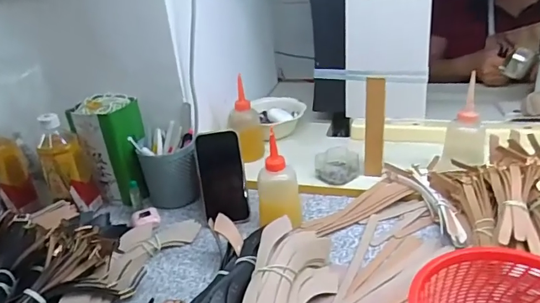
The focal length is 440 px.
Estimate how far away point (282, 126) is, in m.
0.917
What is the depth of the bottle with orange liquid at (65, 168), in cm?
71.2
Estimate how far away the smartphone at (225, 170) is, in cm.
69.5
